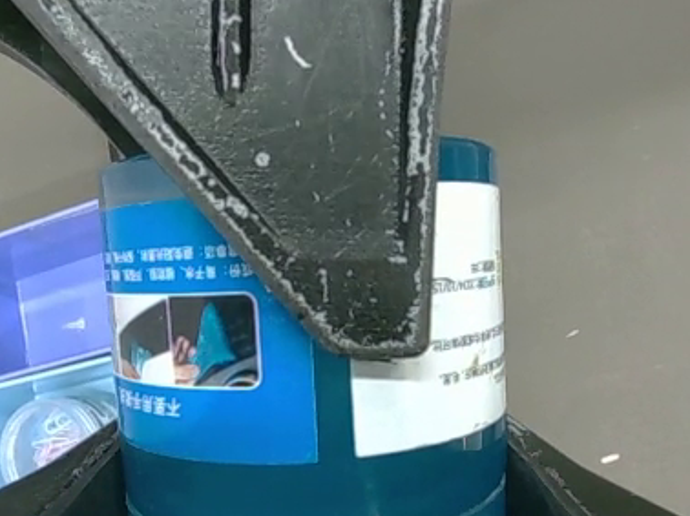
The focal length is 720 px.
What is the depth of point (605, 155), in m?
0.340
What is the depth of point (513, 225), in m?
0.352
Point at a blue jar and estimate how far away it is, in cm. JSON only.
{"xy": [316, 491], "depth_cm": 9.5}
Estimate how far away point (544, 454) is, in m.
0.116
